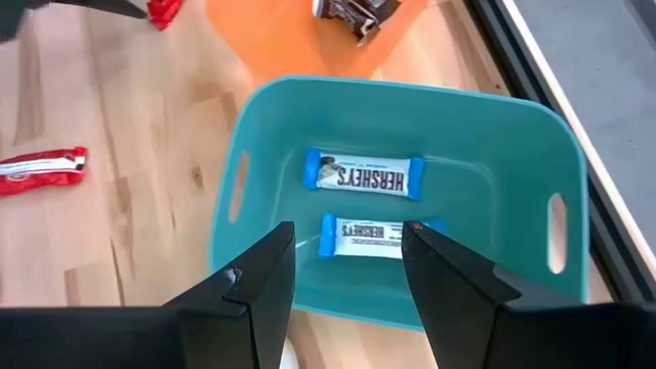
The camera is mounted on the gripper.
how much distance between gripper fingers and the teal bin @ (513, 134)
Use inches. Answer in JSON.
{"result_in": 6.4}
